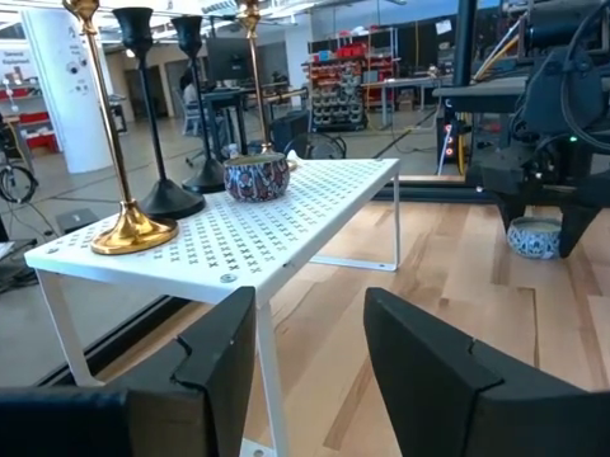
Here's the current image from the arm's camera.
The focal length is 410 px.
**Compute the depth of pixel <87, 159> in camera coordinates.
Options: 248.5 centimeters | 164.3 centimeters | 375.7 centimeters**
375.7 centimeters

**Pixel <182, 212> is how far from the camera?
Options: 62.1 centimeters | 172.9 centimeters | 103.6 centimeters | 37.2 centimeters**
37.2 centimeters

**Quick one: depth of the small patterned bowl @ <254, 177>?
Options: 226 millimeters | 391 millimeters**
391 millimeters

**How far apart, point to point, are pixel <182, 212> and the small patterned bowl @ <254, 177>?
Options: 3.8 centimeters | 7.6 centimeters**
7.6 centimeters

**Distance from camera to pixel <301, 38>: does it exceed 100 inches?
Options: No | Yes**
Yes

